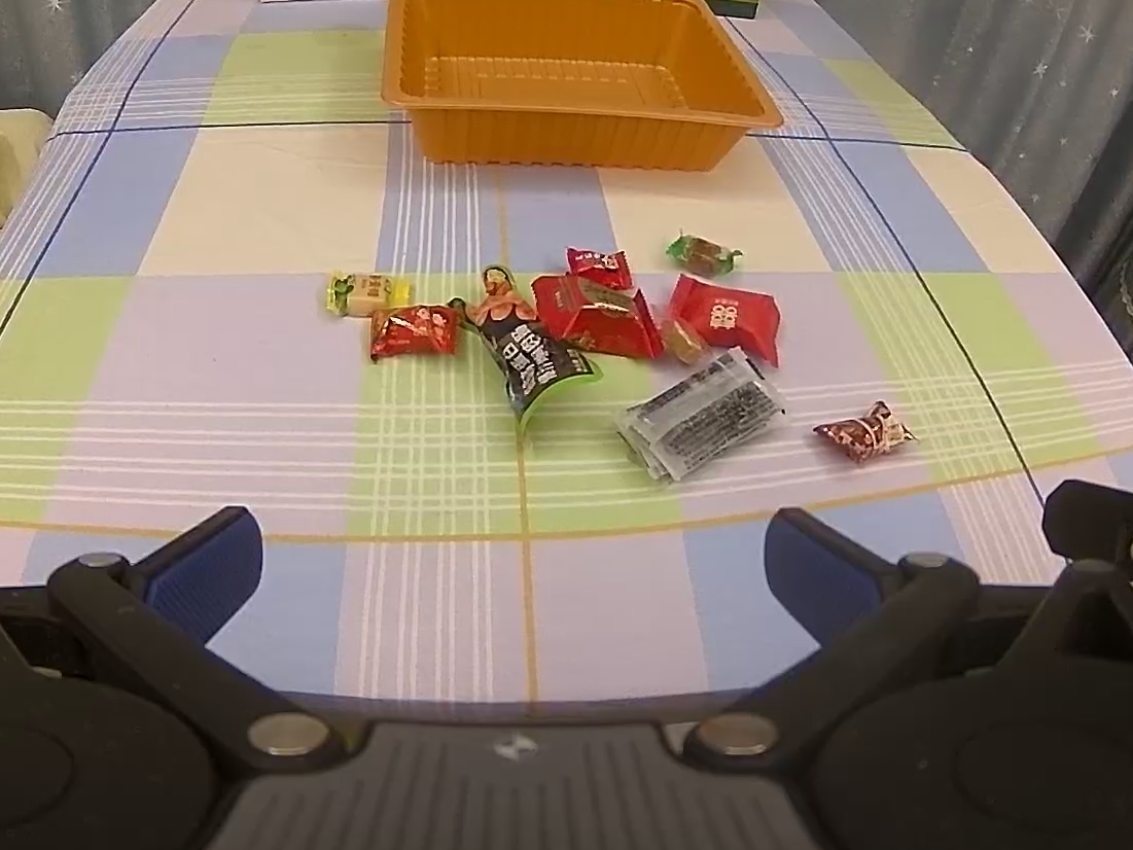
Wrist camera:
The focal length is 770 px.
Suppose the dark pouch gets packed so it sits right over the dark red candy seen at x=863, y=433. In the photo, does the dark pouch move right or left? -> Right.
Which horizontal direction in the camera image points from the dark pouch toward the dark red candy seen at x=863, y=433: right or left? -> Right.
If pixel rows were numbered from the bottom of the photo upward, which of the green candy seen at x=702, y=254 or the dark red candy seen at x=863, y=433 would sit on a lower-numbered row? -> The dark red candy.
